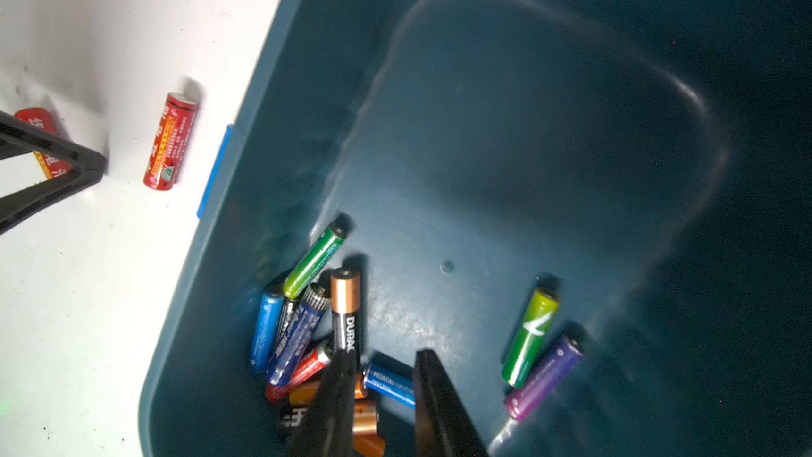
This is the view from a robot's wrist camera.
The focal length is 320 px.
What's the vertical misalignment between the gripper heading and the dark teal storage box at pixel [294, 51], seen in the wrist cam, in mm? 79 millimeters up.
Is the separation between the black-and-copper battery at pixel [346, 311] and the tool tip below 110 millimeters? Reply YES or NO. YES.
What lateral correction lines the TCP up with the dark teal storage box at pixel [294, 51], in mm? 24 millimeters to the left.
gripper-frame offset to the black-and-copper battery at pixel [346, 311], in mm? 15 millimeters to the left; 28 millimeters down; 47 millimeters forward.
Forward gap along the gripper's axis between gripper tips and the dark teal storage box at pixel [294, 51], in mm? ~36 millimeters.
